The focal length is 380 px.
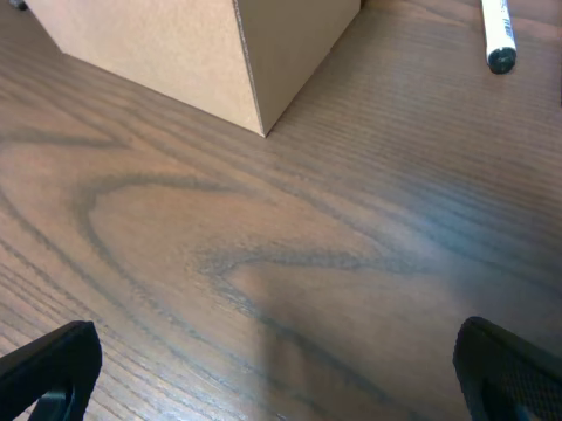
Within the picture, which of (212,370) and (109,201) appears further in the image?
(109,201)

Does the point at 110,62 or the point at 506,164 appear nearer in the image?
the point at 506,164

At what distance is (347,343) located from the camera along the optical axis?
17.5 cm

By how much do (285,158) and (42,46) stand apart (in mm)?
233

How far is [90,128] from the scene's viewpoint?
253 millimetres

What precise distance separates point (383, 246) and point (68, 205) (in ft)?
0.605

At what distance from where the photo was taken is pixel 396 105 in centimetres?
23.7

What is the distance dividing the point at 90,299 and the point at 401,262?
0.161 m

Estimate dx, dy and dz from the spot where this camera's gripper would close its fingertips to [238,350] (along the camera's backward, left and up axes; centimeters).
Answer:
(-8.3, 1.8, -3.1)

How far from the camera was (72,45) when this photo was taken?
0.915ft

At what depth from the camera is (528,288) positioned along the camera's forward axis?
17.9 centimetres

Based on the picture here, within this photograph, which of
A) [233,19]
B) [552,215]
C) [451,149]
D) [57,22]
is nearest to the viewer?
[233,19]

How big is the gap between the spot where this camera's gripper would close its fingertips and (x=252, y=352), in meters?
0.088

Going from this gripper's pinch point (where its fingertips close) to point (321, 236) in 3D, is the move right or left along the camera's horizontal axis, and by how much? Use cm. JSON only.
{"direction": "right", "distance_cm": 2.3}

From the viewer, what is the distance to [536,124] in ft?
0.724

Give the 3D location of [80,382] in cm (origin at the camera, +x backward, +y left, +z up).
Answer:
(-8.7, 4.7, -4.0)

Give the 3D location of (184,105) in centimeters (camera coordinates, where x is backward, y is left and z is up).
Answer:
(-25.5, 6.5, 7.1)

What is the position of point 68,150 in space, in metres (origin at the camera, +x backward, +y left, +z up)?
(-0.246, 0.140, 0.040)

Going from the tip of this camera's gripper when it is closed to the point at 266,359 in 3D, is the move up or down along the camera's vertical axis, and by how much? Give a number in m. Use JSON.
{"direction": "down", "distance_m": 0.034}

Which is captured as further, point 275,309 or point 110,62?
point 110,62

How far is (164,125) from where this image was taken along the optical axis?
24.8 centimetres

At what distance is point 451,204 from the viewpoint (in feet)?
0.664

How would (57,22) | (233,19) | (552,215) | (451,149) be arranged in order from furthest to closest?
(57,22) > (451,149) > (552,215) > (233,19)

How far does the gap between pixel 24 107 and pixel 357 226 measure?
25.2 centimetres

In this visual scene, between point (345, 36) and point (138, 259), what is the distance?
0.673ft

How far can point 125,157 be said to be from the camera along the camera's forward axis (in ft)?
0.782

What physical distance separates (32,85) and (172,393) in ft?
0.820
